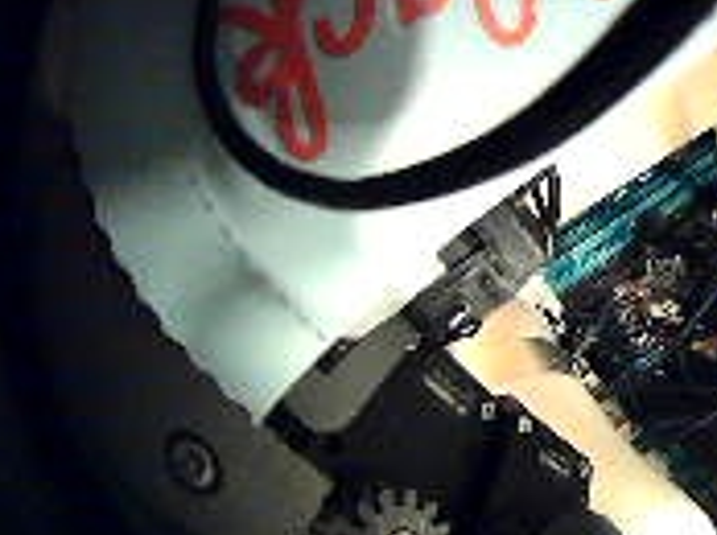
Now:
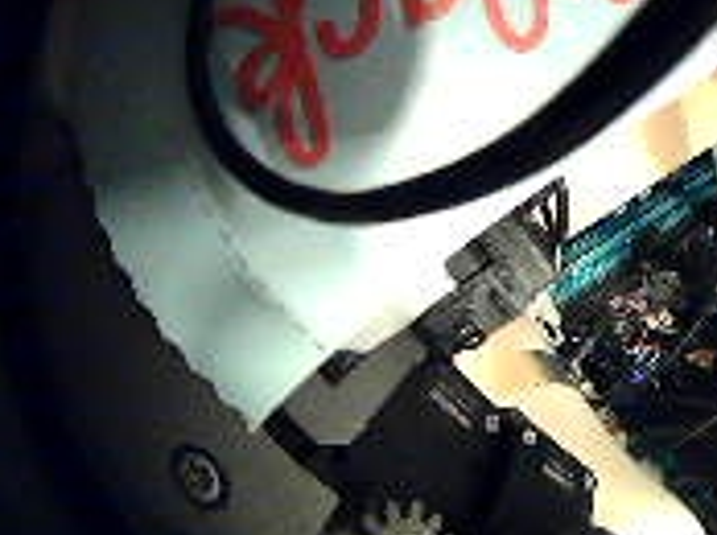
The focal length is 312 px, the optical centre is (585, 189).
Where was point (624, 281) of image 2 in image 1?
[627, 267]
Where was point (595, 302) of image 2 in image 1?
[597, 290]
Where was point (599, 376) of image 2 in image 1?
[603, 367]
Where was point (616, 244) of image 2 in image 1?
[617, 228]
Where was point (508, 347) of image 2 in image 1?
[506, 335]
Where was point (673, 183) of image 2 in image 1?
[674, 165]
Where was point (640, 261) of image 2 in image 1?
[643, 246]
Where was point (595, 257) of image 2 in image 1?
[595, 242]
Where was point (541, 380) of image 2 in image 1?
[541, 369]
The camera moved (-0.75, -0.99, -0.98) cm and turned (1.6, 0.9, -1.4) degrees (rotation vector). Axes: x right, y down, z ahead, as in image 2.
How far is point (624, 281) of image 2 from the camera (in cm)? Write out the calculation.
Same point in image 1: (627, 267)
Lens distortion: small
Without the rotation = (627, 267) rotated by (-1.6, -0.9, 1.4) degrees = (620, 277)
Disparity in x = 620 - 624 = -4 px, too small to triangulate
Depth ~ 43.7 cm
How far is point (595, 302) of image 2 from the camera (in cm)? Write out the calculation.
Same point in image 1: (597, 290)
Lens distortion: small
Without the rotation = (597, 290) rotated by (-1.6, -0.9, 1.4) degrees = (590, 300)
Disparity in x = 590 - 595 = -5 px, too small to triangulate
Depth ~ 42.3 cm
